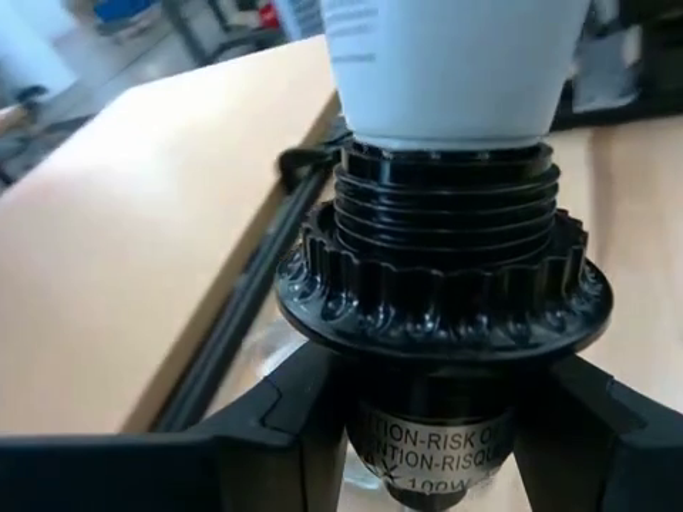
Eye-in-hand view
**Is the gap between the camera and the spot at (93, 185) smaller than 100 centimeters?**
yep

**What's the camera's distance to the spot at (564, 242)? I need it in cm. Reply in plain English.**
The spot at (564, 242) sits about 7.2 centimeters away.

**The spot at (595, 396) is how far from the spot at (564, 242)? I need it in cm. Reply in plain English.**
Roughly 2.4 centimeters.

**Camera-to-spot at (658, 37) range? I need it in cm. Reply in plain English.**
The spot at (658, 37) sits about 37.7 centimeters away.

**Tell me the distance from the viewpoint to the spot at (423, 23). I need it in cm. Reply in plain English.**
6.2 centimeters or so.

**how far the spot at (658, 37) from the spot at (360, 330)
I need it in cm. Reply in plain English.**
~46.0 centimeters

